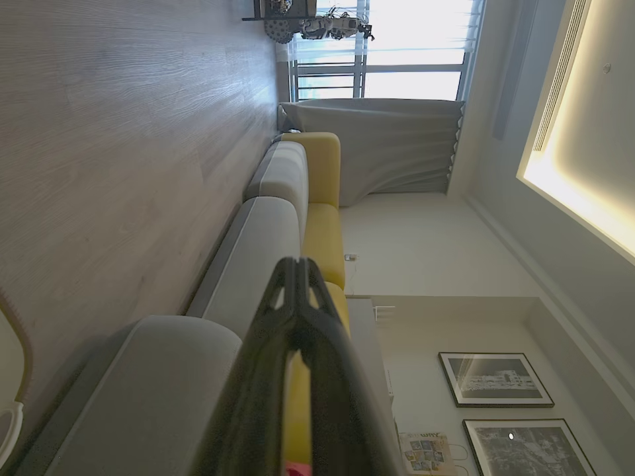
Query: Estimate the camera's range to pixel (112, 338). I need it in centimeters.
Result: 62.4 centimeters.
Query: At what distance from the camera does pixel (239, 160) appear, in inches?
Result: 74.1 inches.
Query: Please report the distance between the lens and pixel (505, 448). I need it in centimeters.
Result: 185.8 centimeters.
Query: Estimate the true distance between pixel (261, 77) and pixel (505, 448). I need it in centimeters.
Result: 300.2 centimeters.
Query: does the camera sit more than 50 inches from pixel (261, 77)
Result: Yes.
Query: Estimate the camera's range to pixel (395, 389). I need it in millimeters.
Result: 2143 millimeters.
